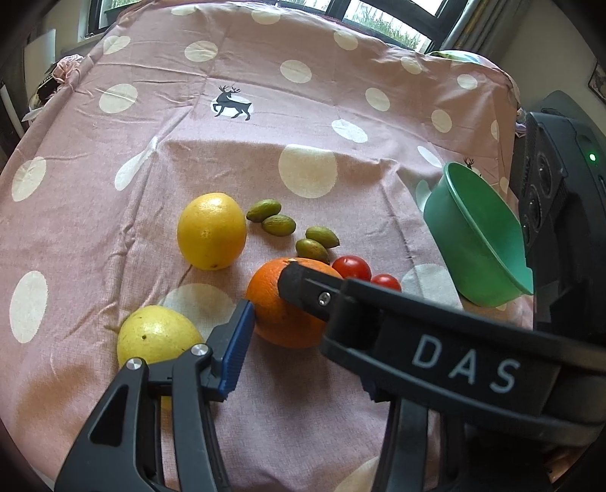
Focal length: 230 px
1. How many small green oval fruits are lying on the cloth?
Four
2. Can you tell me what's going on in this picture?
A black gripper reaches around an orange on a pink cloth with pale dots, with other fruits and a green container nearby.
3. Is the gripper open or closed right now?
The gripper is open, with its fingers spread apart around the orange.
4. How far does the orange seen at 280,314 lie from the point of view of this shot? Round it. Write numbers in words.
Eleven centimetres
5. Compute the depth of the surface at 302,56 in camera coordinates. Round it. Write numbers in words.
Thirty-seven centimetres
